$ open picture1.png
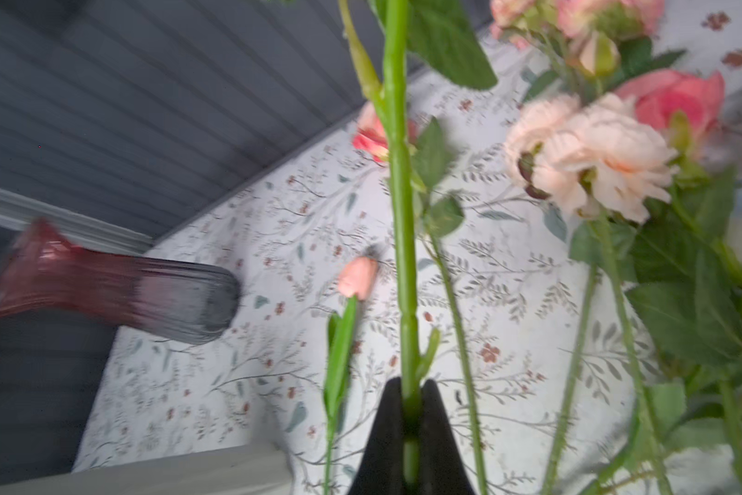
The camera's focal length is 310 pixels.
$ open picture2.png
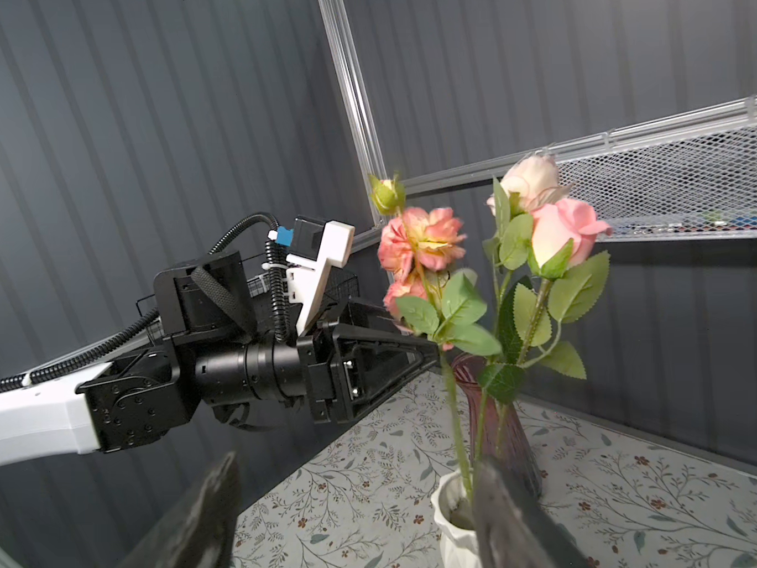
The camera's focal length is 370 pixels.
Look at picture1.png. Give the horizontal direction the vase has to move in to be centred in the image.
right
